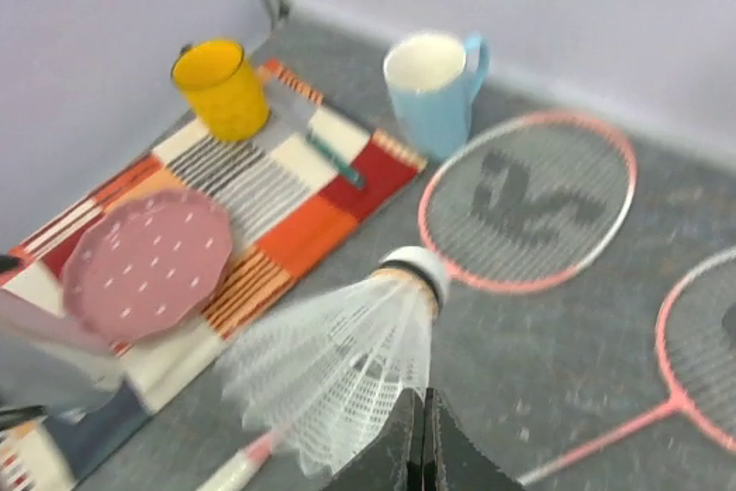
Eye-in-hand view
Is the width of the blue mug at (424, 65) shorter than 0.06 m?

No

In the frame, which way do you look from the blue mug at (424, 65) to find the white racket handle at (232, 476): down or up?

Down

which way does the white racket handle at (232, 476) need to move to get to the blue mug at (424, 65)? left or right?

Right

